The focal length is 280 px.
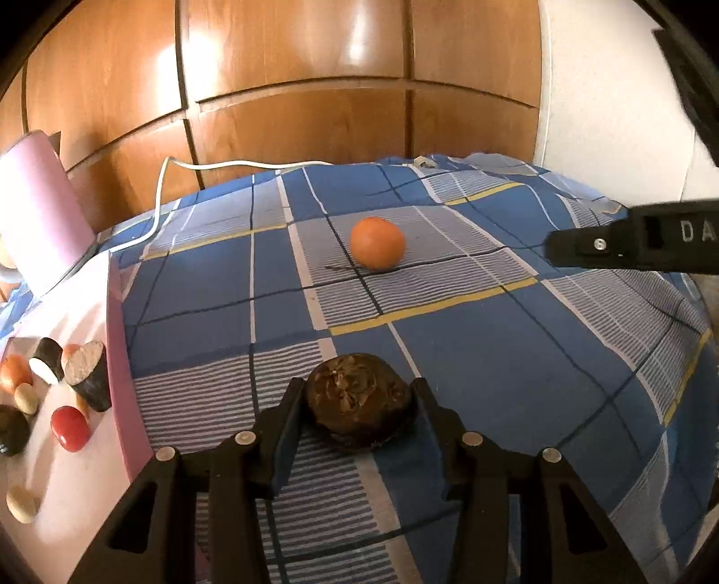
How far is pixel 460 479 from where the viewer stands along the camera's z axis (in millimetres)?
61

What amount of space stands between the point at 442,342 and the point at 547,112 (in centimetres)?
74.1

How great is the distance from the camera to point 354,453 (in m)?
0.100

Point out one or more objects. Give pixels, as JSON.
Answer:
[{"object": "pink box", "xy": [115, 360]}]

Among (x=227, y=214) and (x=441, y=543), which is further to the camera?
(x=227, y=214)

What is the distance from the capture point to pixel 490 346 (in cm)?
14.1

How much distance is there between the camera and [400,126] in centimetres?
43.0

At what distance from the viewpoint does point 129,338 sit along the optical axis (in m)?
0.149

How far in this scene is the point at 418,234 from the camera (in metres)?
0.241

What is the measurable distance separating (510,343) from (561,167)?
0.663 m

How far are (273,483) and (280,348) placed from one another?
91mm

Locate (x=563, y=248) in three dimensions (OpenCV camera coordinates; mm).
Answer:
(106, -33, 110)

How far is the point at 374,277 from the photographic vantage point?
0.635ft

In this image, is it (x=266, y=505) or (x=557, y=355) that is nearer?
(x=266, y=505)

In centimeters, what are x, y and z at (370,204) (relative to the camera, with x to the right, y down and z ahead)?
(1.4, -12.0, 29.0)

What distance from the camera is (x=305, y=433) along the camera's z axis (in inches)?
4.20

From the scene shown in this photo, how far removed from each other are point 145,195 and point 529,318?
573 millimetres

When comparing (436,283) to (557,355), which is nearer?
(557,355)
